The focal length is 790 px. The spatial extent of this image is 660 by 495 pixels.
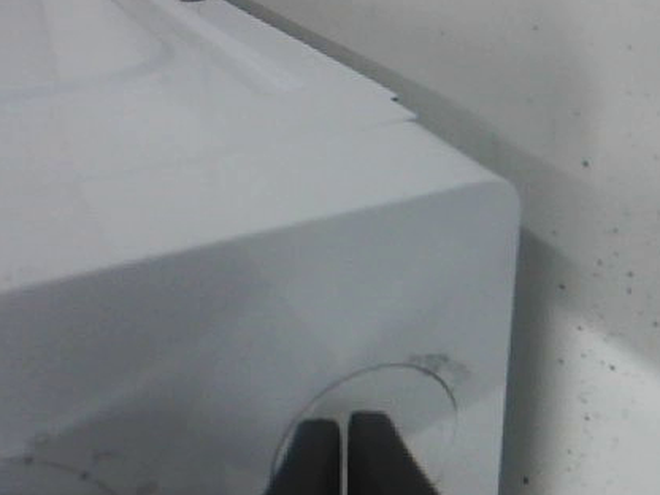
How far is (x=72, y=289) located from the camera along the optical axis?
0.098 m

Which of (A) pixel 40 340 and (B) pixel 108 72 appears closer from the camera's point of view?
(A) pixel 40 340

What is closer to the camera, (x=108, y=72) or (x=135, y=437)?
(x=135, y=437)

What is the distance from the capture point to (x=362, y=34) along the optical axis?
207mm

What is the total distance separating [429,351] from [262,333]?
1.11 inches

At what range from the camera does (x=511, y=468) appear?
169 millimetres

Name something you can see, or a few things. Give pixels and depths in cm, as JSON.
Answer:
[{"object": "round button", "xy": [400, 391], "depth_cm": 12.1}]

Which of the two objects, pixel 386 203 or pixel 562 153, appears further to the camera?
pixel 562 153

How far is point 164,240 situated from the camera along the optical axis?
108 millimetres

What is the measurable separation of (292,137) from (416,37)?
0.057m

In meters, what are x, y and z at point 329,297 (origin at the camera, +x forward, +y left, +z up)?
(0.109, 0.000, -0.007)

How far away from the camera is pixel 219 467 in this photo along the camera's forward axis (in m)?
0.113

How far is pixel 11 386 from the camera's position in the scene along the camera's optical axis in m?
0.096

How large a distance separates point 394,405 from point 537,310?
44 mm

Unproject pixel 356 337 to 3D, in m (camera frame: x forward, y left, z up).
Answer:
(0.114, -0.004, -0.013)

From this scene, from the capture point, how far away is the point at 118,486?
10.7 cm

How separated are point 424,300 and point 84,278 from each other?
0.048m

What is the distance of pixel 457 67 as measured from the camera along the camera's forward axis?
0.167 meters
